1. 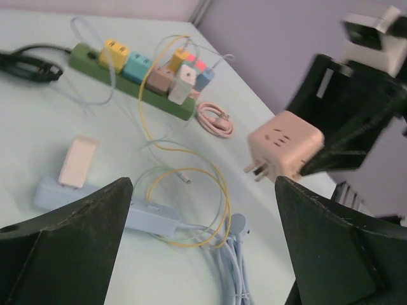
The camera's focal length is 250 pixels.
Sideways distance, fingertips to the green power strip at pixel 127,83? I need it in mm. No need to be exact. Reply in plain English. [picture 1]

My estimate is 143 mm to the left.

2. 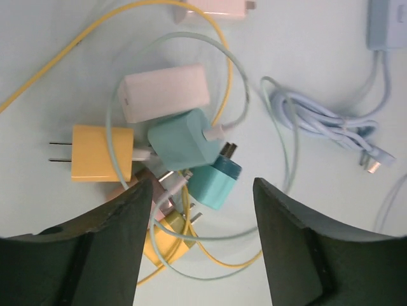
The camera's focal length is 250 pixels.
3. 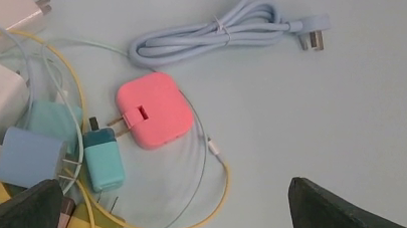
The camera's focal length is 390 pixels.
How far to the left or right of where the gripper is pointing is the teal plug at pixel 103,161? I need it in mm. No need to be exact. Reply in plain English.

Around 56 mm to the left.

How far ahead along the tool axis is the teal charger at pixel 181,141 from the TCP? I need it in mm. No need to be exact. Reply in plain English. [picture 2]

40 mm in the pointing direction.

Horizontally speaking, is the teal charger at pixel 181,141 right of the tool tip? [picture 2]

no

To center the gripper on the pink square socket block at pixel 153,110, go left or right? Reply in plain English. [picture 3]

Should be left.

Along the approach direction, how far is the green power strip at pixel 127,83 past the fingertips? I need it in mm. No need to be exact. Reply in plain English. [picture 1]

Roughly 317 mm.

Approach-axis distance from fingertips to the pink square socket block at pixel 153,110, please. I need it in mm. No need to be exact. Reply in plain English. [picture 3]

Around 159 mm to go.

